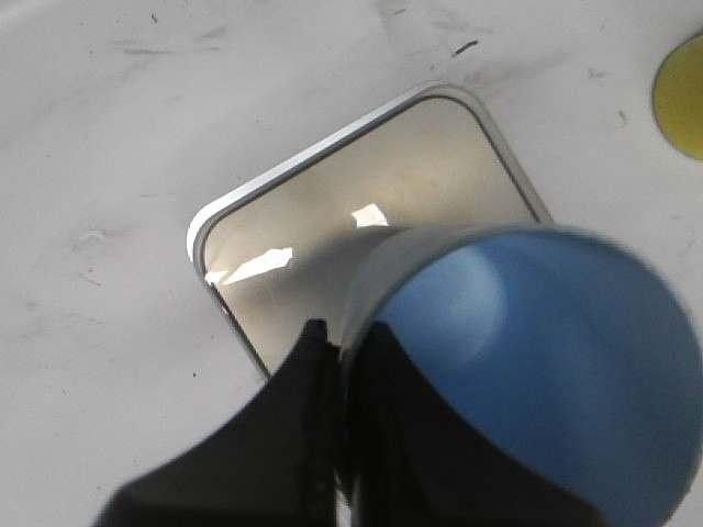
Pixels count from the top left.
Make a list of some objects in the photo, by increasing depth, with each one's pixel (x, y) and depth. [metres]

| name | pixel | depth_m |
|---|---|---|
| beige rectangular tray | [282, 249] | 0.220 |
| yellow round object | [678, 88] | 0.256 |

